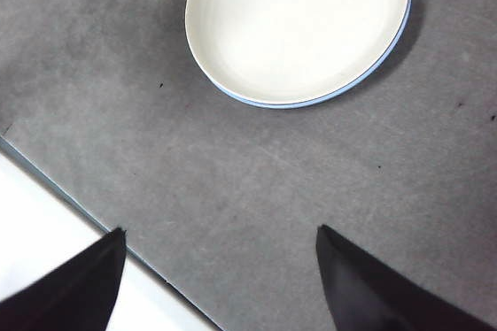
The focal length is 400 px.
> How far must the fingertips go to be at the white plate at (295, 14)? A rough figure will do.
32 cm, roughly.
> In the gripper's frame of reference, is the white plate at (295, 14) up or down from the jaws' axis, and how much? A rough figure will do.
Go 5 cm up.
